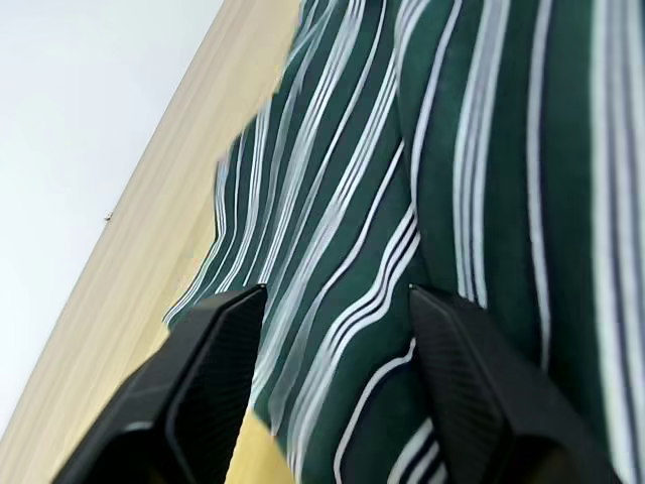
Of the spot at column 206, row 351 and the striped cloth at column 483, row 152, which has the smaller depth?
the spot at column 206, row 351
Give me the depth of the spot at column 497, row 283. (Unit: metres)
roughly 0.082 metres
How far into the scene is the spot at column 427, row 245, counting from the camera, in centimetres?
roughly 9.5 centimetres
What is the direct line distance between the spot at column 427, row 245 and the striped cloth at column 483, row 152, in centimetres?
roughly 3.3 centimetres
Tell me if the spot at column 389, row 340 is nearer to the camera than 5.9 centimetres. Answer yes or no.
no
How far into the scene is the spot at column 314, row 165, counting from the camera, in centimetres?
roughly 16.1 centimetres
